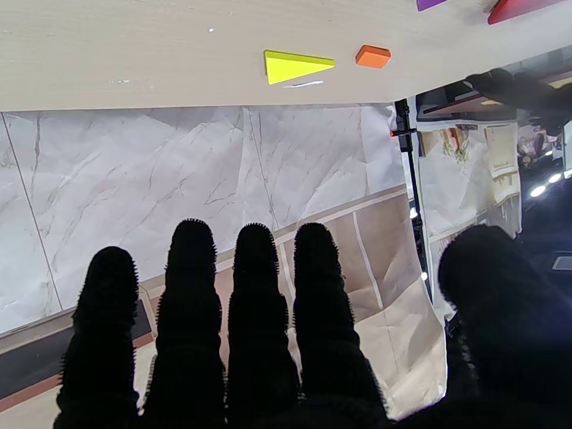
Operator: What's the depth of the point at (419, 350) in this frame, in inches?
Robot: 45 inches
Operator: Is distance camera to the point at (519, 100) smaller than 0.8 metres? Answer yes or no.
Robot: yes
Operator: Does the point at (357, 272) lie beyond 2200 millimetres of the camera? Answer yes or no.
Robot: no
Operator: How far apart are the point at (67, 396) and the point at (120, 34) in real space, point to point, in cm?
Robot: 28 centimetres
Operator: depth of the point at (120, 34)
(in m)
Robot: 0.26 metres
